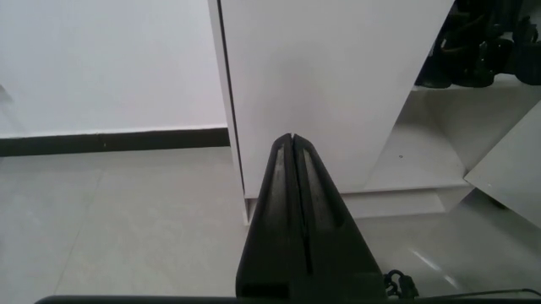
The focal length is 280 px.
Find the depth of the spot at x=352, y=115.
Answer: Roughly 32.8cm from the viewpoint.
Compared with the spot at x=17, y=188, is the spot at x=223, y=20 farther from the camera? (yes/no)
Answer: No
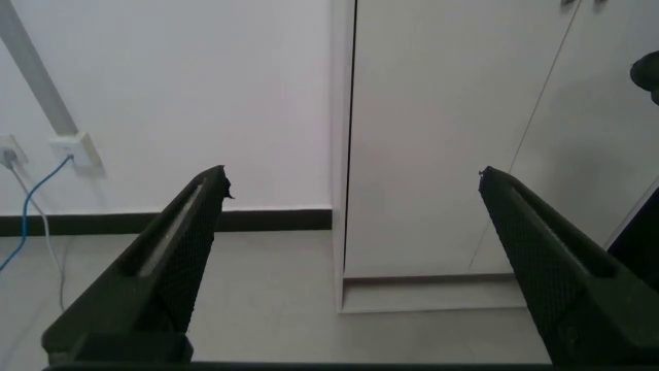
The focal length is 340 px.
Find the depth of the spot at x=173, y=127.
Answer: Roughly 60.0cm from the viewpoint.
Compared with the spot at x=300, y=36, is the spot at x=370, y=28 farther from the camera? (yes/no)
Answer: No
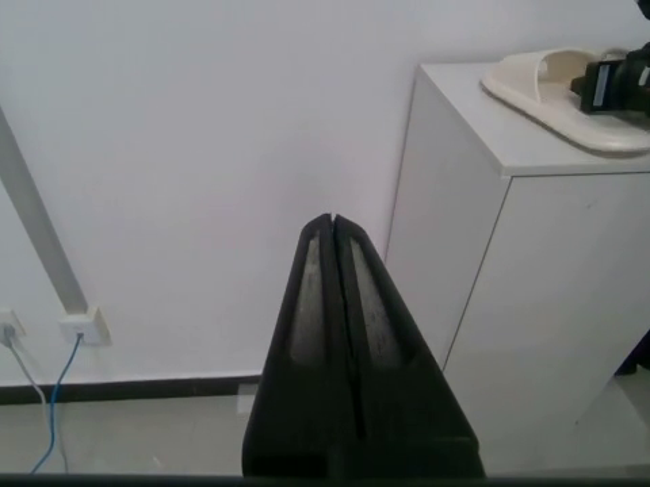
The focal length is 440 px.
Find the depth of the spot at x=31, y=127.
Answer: Roughly 48.4cm from the viewpoint.
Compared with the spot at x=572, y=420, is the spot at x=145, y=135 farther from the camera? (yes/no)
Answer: No
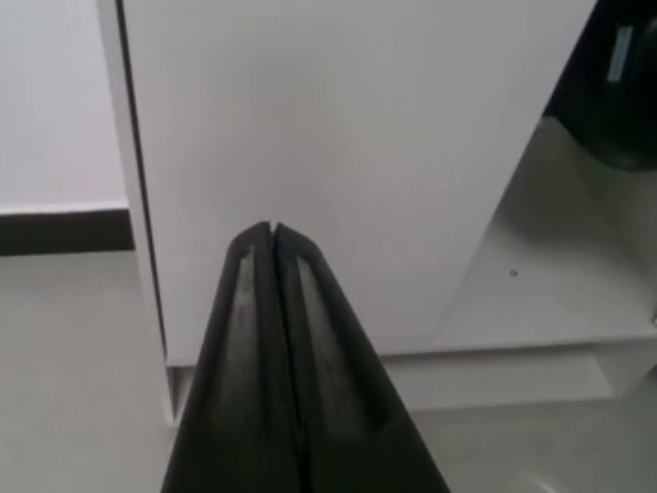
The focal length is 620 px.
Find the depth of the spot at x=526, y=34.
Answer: Roughly 28.9cm from the viewpoint.
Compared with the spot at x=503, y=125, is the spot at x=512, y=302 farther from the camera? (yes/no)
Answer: Yes
